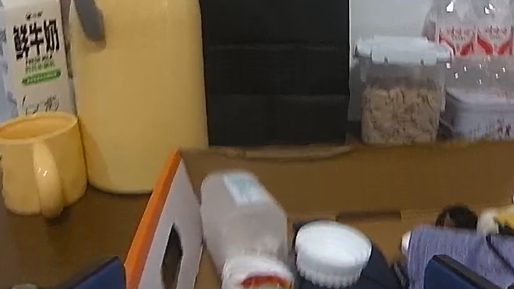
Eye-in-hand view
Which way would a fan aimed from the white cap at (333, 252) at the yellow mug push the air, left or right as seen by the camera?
left
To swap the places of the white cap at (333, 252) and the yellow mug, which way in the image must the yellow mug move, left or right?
right
